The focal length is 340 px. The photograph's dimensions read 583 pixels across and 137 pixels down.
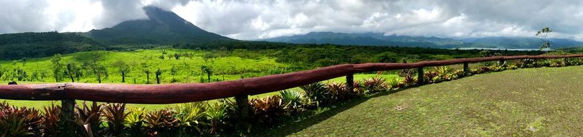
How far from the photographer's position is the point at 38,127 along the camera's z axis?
431 centimetres

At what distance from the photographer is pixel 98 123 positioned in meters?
4.18

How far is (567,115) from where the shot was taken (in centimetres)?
523

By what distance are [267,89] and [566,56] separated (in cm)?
1859

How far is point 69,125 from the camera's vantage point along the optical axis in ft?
13.1

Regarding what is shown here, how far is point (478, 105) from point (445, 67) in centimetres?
514

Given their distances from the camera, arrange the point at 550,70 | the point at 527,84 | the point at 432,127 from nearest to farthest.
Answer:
the point at 432,127, the point at 527,84, the point at 550,70

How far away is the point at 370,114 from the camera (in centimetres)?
546

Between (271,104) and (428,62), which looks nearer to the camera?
(271,104)

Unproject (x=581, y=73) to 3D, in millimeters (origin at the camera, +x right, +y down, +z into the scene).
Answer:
(9673, 185, 11497)

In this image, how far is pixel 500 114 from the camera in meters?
5.36

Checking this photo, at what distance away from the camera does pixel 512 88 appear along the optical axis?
7.75 m

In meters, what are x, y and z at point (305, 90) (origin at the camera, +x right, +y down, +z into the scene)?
(0.26, 0.41, 6.39)

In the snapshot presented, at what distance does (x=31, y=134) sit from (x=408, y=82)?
7.71 m

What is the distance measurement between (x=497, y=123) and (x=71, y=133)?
5566mm

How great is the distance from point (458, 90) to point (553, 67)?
10.5 m

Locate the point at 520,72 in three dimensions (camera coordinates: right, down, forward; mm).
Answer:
(8115, 148, 12198)

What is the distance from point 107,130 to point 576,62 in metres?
21.9

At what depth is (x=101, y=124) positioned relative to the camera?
442 cm

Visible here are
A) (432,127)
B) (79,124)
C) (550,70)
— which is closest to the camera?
(79,124)

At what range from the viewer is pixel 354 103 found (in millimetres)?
6367

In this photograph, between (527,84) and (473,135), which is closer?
(473,135)

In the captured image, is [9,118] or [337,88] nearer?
[9,118]
